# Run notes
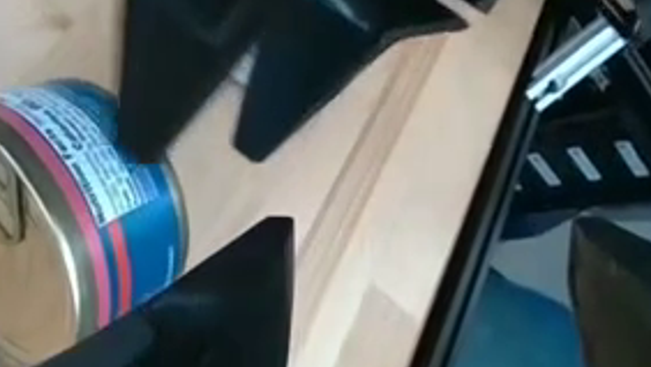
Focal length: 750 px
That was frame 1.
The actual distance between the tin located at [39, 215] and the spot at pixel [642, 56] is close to 54.7 cm.
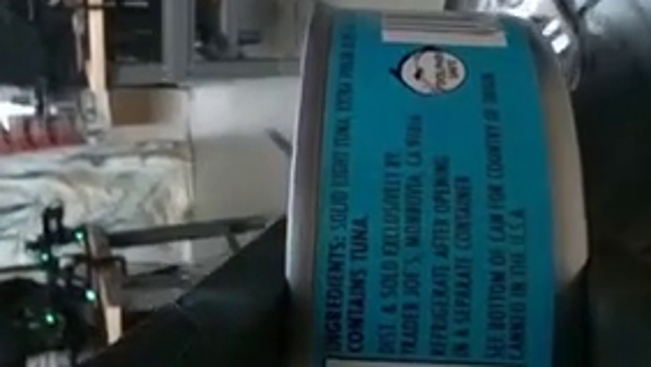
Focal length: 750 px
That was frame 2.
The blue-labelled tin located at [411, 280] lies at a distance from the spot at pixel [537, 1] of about 7.1 cm.
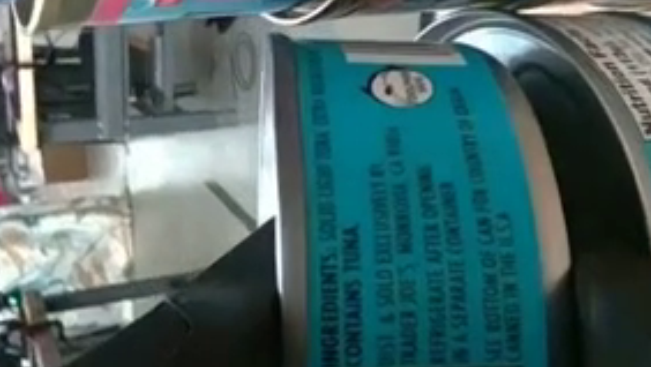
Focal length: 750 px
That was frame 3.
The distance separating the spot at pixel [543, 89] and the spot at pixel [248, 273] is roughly 5.7 cm.
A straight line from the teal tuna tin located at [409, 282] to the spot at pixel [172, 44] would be 322.8 cm long.
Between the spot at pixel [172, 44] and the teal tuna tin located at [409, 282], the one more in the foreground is the teal tuna tin located at [409, 282].
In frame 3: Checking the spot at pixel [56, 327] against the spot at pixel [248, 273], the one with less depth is the spot at pixel [248, 273].
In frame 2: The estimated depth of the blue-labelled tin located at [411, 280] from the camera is 8.3 cm.
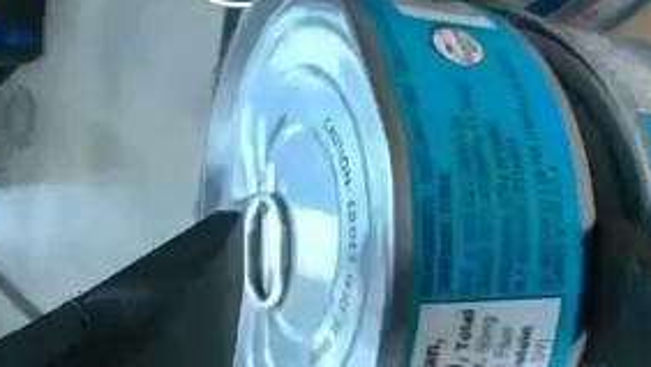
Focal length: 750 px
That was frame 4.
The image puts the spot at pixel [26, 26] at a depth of 258.8 cm.
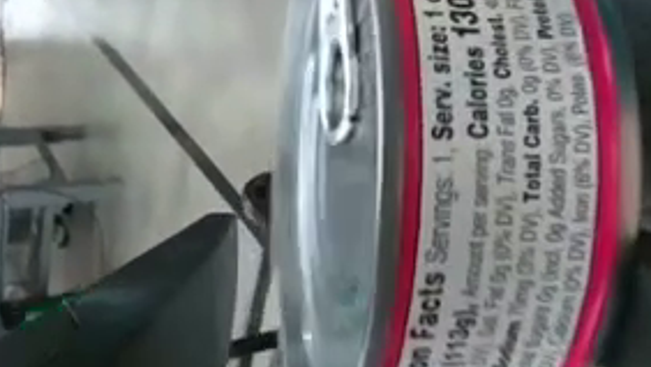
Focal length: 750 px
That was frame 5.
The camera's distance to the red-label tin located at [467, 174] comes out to 8.7 cm.
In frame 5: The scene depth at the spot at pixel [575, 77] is 9.0 cm.
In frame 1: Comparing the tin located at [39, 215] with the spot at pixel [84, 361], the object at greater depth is the tin located at [39, 215].
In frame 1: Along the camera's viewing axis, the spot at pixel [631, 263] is 8.5 cm out.
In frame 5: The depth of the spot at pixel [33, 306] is 321.5 cm.
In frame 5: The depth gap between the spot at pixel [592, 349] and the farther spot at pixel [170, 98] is 260.3 cm.
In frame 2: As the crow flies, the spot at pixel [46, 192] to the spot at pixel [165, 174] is 70.6 cm.
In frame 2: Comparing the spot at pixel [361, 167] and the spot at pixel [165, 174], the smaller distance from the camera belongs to the spot at pixel [361, 167].
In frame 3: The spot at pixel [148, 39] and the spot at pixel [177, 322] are 326.1 cm apart.
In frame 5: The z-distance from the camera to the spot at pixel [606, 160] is 9.0 cm.
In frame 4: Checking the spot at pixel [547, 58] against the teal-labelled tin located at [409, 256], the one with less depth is the teal-labelled tin located at [409, 256].
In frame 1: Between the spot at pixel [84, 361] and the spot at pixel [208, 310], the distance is 1.3 cm.
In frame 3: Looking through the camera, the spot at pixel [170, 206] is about 414.8 cm away.
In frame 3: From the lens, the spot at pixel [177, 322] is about 7.3 cm away.
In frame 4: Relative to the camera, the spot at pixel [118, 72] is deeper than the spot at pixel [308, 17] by 215.5 cm.
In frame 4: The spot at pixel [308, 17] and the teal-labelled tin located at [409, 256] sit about 4.2 cm from each other.
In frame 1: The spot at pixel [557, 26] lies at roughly 53.5 cm from the camera.
